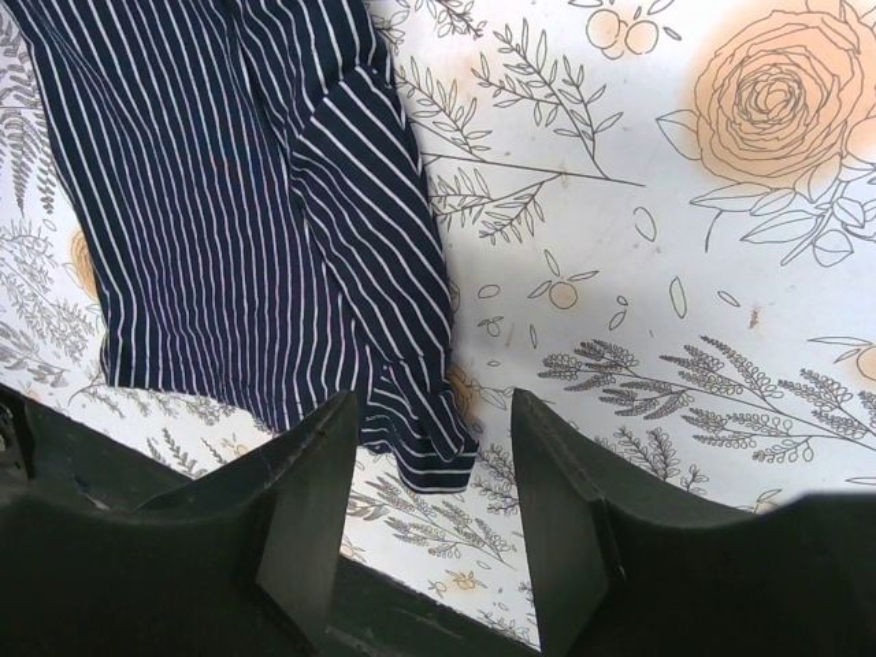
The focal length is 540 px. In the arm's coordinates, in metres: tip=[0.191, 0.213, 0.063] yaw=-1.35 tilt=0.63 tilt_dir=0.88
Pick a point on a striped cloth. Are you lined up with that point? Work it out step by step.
Striped cloth: pixel (236, 147)
Where the gripper would land if it went straight down: (494, 338)
Offset right in the picture ≈ -0.102 m
Offset up in the picture ≈ 0.063 m
Picture right, in the arm's axes = (cos(yaw), sin(yaw)) = (cos(-1.35), sin(-1.35)) = (0.219, -0.976)
Picture up, in the arm's axes = (-sin(yaw), cos(yaw)) = (0.976, 0.219)
Move = offset right × picture right + offset up × picture up = -0.102 × (0.219, -0.976) + 0.063 × (0.976, 0.219) = (0.039, 0.113) m
Goal = tip + move = (0.191, 0.213) + (0.039, 0.113) = (0.230, 0.326) m
Distance to move = √(0.039² + 0.113²) = 0.120 m
Lined up (within 0.02 m)? 0.120 ≥ 0.02, so no
